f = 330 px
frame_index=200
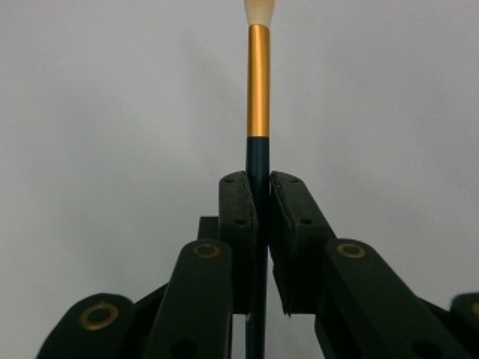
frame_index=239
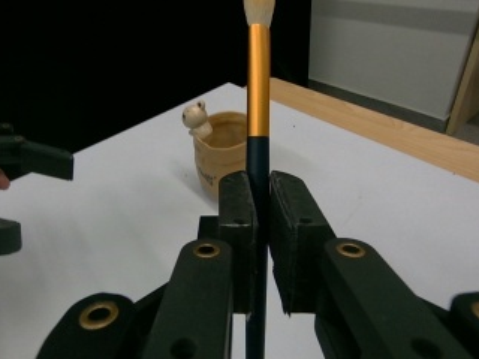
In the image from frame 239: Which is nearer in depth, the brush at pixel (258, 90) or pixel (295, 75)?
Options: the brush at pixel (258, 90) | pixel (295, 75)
the brush at pixel (258, 90)
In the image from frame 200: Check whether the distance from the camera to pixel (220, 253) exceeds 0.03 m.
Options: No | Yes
Yes
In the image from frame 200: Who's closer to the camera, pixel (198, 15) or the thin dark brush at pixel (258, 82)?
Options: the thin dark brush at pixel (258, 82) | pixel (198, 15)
the thin dark brush at pixel (258, 82)
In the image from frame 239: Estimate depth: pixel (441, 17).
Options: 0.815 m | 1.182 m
1.182 m
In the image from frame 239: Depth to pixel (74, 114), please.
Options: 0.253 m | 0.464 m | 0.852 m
0.852 m
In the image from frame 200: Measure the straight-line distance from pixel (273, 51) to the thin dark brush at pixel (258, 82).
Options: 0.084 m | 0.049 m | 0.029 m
0.084 m
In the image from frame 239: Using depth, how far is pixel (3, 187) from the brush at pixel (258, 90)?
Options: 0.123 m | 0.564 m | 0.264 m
0.264 m
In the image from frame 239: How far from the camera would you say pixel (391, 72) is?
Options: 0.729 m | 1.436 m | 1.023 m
1.436 m
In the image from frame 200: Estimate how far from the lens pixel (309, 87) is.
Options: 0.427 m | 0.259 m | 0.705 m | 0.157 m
0.157 m
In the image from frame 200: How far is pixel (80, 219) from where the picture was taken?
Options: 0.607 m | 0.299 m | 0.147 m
0.147 m
